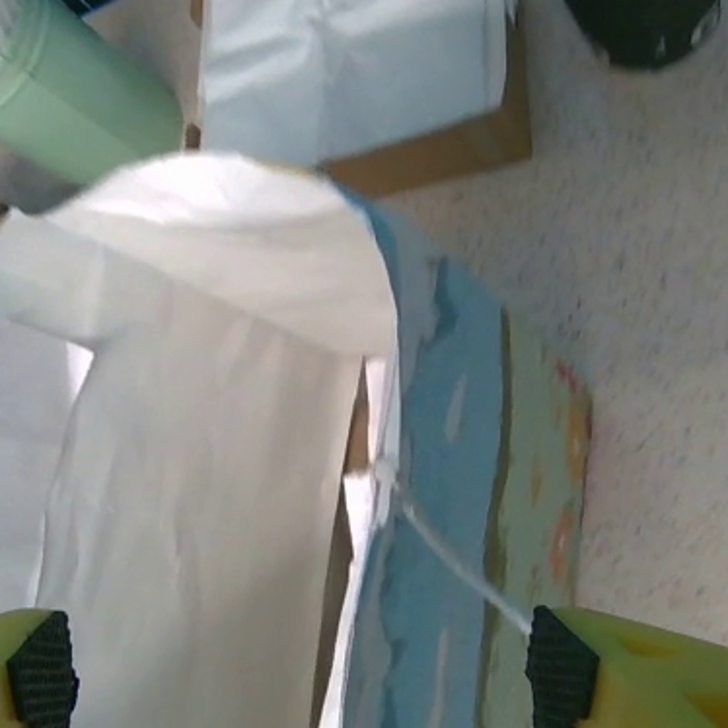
| the cardboard box at x=431, y=164 forward offset from the fingertips along the gripper's pointing direction (cm) | 37 |
| left or right from the gripper to the cardboard box at x=431, y=164 | right |
